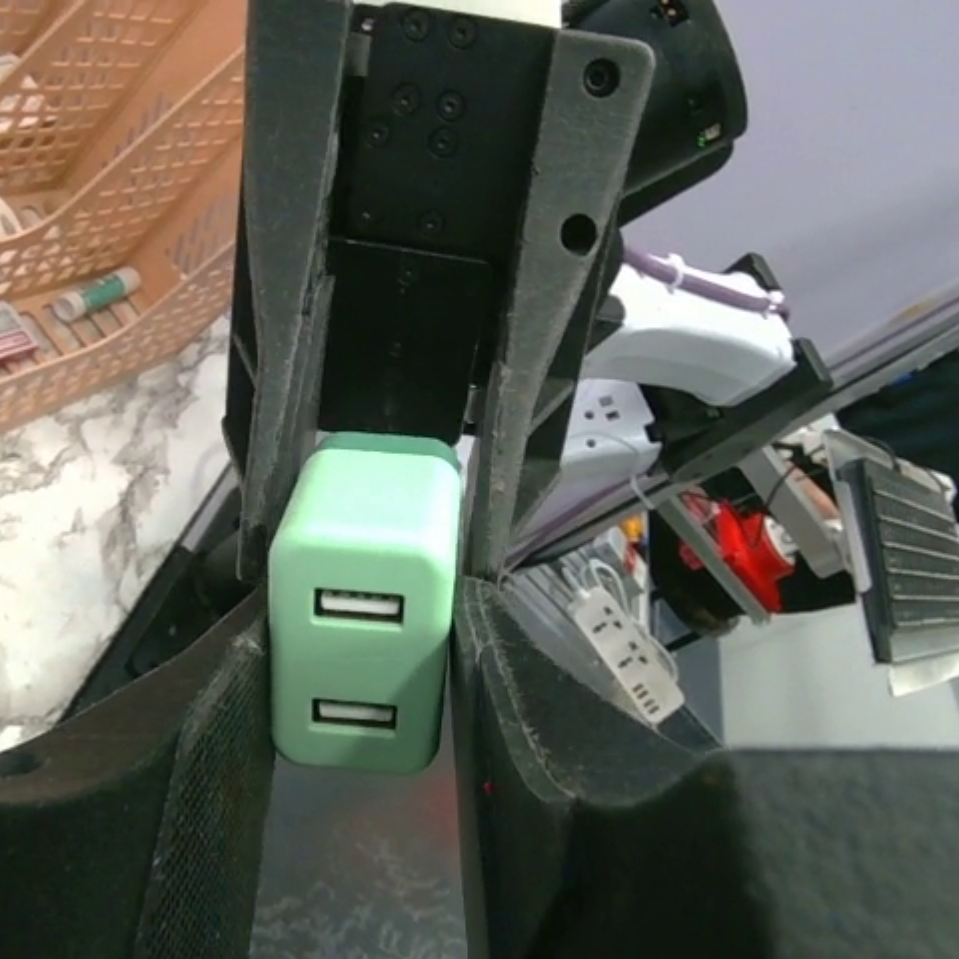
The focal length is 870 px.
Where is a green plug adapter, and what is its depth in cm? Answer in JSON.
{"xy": [362, 564], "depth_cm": 11.7}
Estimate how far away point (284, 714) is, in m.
0.13
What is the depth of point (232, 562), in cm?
58.7
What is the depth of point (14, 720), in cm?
47.5
